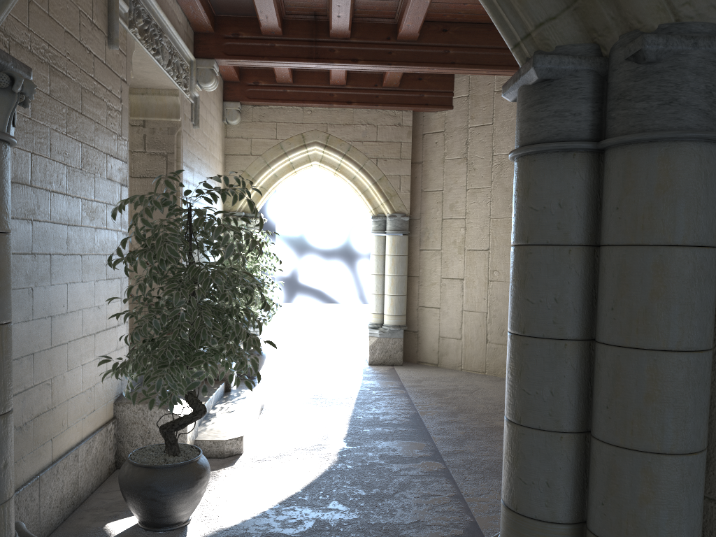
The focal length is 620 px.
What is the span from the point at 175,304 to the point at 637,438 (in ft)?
5.92

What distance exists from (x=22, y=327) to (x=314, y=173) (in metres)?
6.77

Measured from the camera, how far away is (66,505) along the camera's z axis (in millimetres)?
2871

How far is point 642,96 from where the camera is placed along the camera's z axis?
1.37m

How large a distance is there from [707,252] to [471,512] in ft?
6.79

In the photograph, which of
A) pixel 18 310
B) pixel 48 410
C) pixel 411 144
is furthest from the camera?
pixel 411 144

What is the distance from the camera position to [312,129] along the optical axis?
7.04 metres

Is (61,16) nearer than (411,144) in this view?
Yes

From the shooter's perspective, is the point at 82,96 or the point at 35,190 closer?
the point at 35,190

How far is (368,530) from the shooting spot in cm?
284

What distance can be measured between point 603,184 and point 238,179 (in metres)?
1.80

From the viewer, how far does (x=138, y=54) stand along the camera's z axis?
405cm

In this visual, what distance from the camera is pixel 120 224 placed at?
359 cm

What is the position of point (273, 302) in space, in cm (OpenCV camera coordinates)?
(-82, 5, 600)

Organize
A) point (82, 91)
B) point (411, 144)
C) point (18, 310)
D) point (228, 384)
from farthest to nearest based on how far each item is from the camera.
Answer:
point (411, 144)
point (228, 384)
point (82, 91)
point (18, 310)

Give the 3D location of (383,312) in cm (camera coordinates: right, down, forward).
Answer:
(30, 18, 735)

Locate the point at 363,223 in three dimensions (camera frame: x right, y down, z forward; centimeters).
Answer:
(9, -107, 899)

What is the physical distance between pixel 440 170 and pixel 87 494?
521 cm

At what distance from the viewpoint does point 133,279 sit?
198 inches

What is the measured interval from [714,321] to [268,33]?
4.83 m

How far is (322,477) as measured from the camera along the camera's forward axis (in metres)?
3.51

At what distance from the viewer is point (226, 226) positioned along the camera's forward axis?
2972 millimetres

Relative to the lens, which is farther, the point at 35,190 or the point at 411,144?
the point at 411,144
